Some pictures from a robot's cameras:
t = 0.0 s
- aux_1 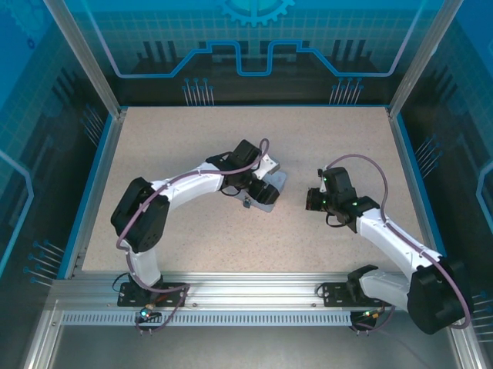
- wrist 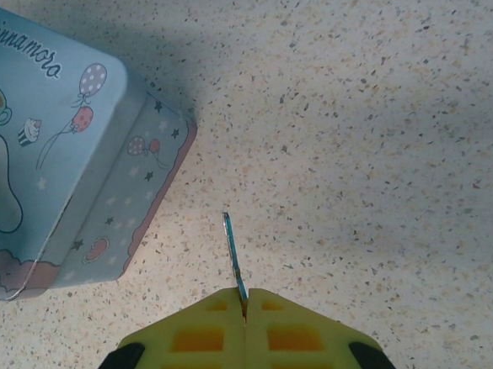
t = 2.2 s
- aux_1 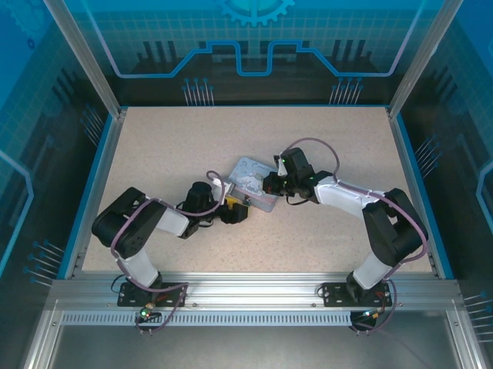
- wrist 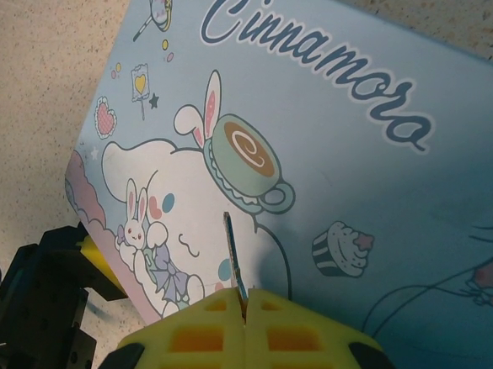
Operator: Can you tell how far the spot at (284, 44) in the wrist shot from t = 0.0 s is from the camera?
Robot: Close to 21.0 centimeters.
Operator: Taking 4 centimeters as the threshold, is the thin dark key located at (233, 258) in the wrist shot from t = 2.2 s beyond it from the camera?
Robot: Yes
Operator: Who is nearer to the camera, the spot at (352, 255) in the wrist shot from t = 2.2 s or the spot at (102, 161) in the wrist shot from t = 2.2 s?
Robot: The nearer one is the spot at (352, 255) in the wrist shot from t = 2.2 s.
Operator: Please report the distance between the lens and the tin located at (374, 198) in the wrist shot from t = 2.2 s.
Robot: It's roughly 8.0 centimeters from the lens.
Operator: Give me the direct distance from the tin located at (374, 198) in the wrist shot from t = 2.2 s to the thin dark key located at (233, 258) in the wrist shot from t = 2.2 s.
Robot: approx 4.4 centimeters
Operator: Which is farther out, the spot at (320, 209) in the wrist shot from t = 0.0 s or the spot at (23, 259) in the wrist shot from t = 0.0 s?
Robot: The spot at (320, 209) in the wrist shot from t = 0.0 s is farther.
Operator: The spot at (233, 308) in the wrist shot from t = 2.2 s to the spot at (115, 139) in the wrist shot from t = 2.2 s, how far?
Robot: I'd say 9.8 centimeters.
